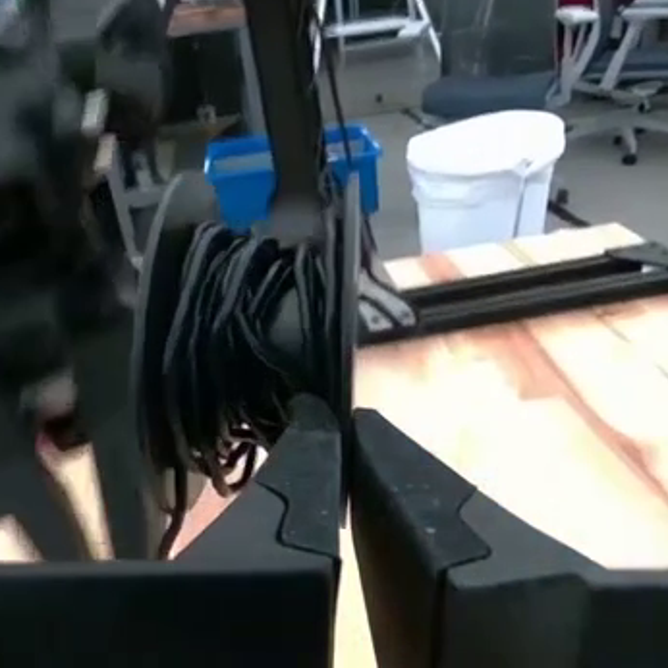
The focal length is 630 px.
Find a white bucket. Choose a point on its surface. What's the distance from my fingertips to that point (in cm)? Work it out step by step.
Where the fingertips would meet: pixel (345, 429), depth ~ 10.9 cm
White bucket: pixel (481, 163), depth ~ 162.2 cm
Forward = object depth - fingertip depth = 162.2 - 10.9 = 151.3 cm
Right of the fingertips ~ 50.2 cm
Down from the fingertips ~ -43.6 cm
Distance = sqrt(forward**2 + right**2 + down**2) = sqrt(151.3**2 + 50.2**2 + (-43.6)**2) = 165.3 cm
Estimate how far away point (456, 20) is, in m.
2.82
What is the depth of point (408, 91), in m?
4.82
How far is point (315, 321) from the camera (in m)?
0.12
